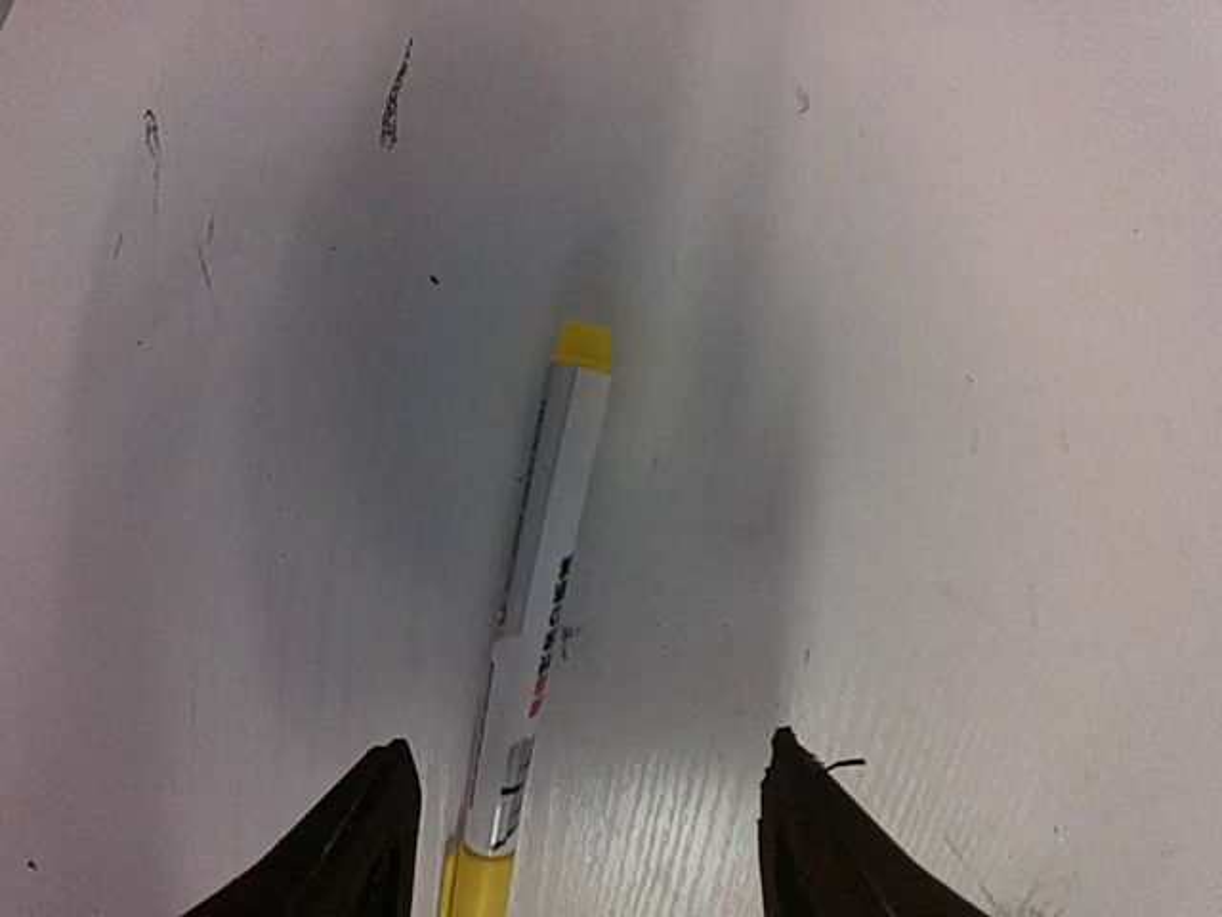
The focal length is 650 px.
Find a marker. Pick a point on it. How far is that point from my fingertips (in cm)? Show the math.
Where the fingertips would meet: pixel (596, 775), depth ≈ 9.4 cm
Marker: pixel (478, 879), depth ≈ 11.3 cm
Forward = object depth - fingertip depth = 11.3 - 9.4 = 1.9 cm
Right of the fingertips ≈ -2.4 cm
Down from the fingertips ≈ 3.8 cm
Total distance = sqrt(forward^2 + right^2 + down^2) = sqrt(1.9^2 + (-2.4)^2 + 3.8^2) = 4.9 cm
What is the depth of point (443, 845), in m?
0.115
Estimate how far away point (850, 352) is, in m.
0.114
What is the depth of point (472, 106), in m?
0.114
